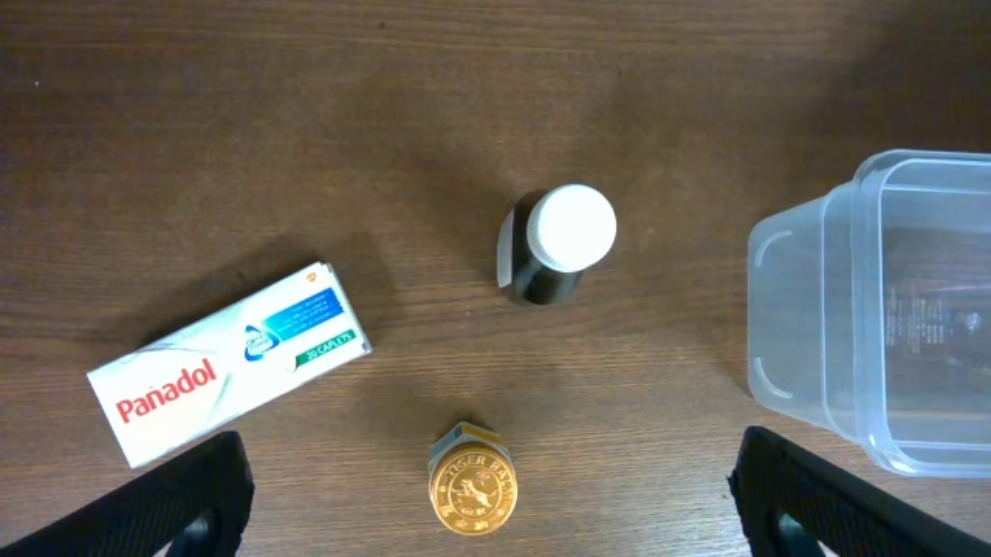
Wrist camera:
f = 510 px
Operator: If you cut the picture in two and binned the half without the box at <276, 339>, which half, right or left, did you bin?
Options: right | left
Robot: right
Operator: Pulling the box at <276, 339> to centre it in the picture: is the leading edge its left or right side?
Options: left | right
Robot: right
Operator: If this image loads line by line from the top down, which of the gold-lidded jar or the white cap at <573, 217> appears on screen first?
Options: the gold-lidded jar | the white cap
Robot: the white cap
